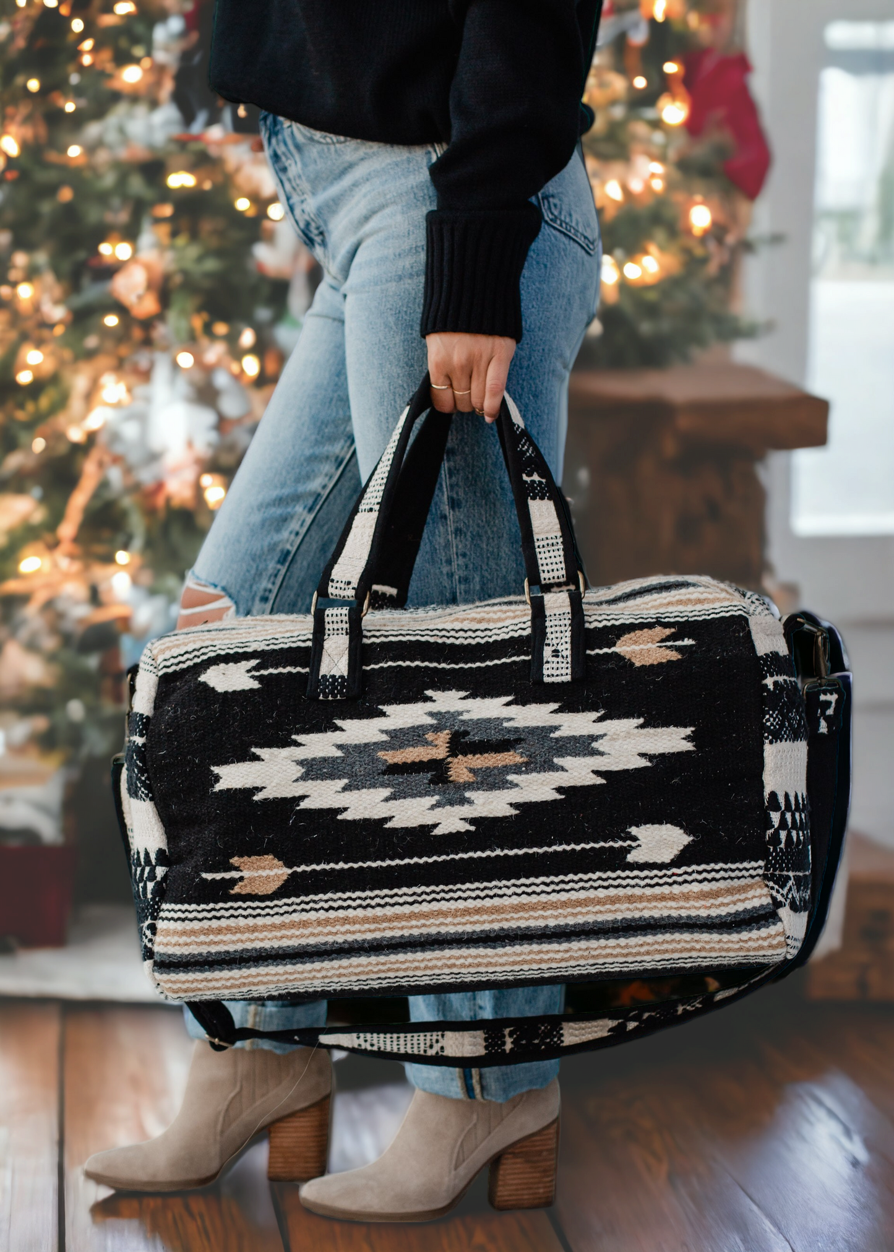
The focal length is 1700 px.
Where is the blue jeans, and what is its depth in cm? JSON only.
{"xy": [359, 422], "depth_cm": 144.6}
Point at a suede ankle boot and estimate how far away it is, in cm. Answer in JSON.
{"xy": [452, 1160], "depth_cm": 155.2}
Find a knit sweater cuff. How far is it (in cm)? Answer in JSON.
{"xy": [477, 269], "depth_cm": 133.2}
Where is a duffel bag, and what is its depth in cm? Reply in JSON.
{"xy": [485, 784], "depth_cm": 134.9}
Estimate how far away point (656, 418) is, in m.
2.125
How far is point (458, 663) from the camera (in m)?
1.366
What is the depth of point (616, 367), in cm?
224.8
